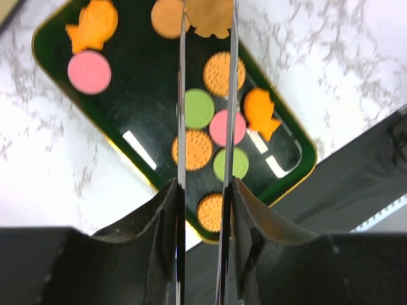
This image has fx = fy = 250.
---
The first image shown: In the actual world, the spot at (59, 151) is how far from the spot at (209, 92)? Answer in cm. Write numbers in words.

nineteen centimetres

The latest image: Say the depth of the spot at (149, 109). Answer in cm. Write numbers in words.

twenty-nine centimetres

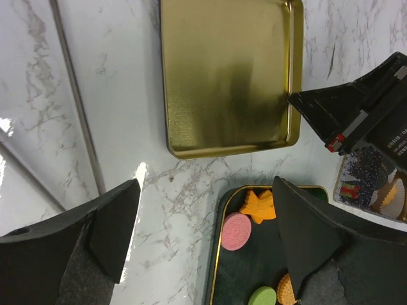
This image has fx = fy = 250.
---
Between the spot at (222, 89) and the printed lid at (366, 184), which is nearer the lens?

the spot at (222, 89)

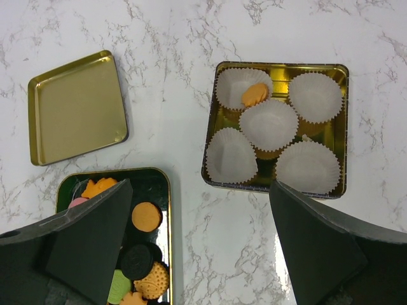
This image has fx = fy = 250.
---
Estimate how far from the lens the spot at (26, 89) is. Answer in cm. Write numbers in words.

forty-seven centimetres

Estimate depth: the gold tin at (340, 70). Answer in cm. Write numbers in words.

thirty-two centimetres

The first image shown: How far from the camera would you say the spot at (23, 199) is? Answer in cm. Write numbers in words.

thirty centimetres

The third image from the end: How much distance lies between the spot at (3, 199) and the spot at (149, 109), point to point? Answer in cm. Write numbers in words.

twenty-one centimetres

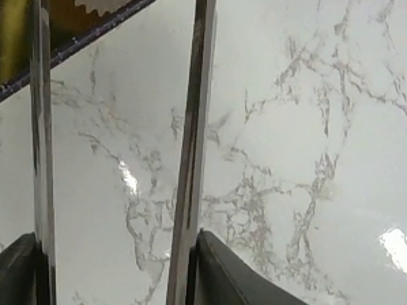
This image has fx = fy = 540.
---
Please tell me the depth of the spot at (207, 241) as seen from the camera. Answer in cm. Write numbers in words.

thirteen centimetres

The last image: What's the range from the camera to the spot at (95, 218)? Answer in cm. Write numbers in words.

twenty-four centimetres

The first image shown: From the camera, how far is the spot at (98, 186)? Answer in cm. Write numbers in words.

thirty centimetres

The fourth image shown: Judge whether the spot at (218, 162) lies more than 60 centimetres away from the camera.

no

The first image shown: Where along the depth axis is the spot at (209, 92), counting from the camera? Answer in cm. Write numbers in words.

twenty-nine centimetres

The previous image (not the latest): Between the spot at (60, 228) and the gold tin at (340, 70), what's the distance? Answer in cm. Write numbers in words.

thirty-five centimetres

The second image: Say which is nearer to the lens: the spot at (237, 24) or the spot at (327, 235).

the spot at (327, 235)

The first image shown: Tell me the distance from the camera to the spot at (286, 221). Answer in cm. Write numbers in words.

eight centimetres

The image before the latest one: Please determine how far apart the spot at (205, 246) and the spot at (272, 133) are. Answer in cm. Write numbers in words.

eighteen centimetres

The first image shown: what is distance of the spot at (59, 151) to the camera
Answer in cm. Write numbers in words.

twenty-nine centimetres

